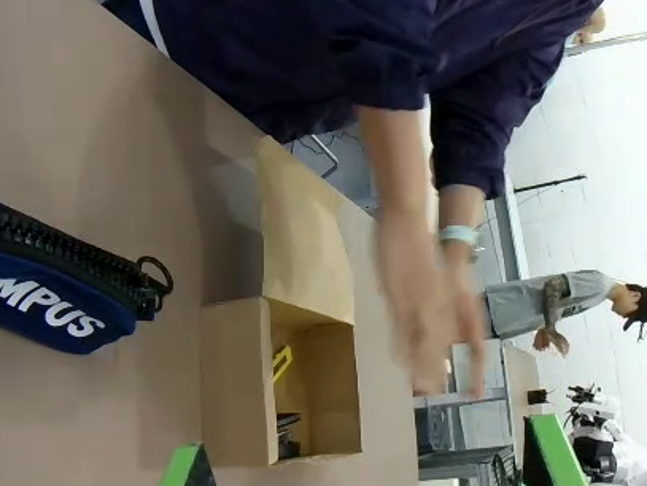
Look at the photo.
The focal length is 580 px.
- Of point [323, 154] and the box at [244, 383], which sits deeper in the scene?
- point [323, 154]
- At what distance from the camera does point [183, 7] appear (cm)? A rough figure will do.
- approximately 72 cm
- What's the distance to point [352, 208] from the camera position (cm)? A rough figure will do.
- approximately 111 cm
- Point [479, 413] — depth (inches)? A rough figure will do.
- approximately 143 in
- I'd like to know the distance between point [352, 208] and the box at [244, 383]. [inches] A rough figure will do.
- approximately 23 in
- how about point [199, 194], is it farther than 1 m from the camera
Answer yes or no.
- no
